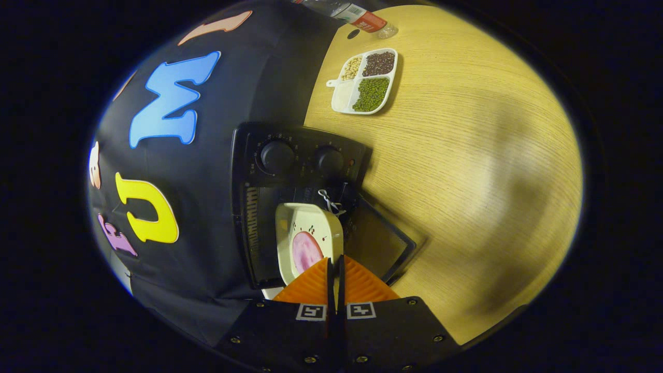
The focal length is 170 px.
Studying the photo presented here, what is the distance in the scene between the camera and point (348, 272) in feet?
0.360

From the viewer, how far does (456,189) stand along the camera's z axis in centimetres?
14.2

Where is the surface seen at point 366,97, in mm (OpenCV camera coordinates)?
(56, -173, 228)

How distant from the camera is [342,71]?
26.1 centimetres

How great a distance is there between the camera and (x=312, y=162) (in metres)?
0.198

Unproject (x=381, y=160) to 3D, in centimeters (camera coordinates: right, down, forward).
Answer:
(7.1, -4.9, 23.3)

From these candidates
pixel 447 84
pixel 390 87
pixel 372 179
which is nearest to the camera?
pixel 447 84

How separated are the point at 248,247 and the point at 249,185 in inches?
4.66

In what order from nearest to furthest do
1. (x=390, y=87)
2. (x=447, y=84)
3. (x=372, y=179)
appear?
(x=447, y=84), (x=390, y=87), (x=372, y=179)

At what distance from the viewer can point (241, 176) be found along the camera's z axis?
0.161 metres

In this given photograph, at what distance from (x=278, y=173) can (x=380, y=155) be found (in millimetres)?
149

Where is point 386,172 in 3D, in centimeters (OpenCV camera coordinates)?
(7.6, -2.9, 22.7)

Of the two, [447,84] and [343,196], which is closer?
[447,84]

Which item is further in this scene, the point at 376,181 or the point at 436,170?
the point at 376,181

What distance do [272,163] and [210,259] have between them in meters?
0.596

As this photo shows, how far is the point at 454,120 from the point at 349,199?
0.594 feet

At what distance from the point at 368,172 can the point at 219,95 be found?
0.449 metres

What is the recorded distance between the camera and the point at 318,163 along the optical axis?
0.644 ft

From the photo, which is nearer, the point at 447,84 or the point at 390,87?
the point at 447,84

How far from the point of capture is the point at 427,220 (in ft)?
0.571

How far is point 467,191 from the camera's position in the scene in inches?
5.12

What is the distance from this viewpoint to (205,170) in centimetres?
38.4

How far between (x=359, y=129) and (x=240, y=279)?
0.773 metres
